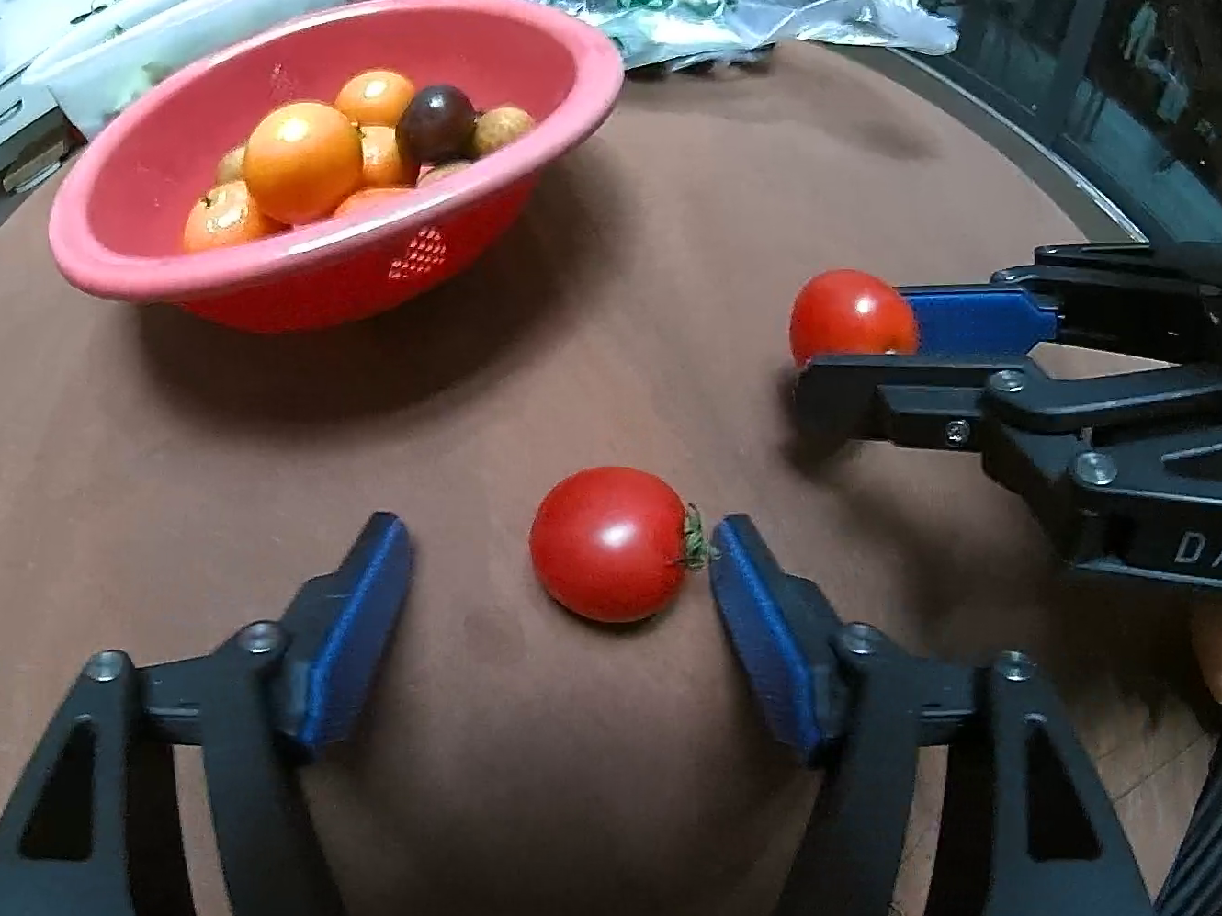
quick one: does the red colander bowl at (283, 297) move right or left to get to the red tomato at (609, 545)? right
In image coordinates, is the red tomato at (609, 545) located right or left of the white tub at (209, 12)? right
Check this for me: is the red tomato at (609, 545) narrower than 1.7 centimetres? nope
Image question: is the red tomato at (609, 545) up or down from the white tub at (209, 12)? down
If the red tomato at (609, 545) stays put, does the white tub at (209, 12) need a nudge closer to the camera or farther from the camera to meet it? closer
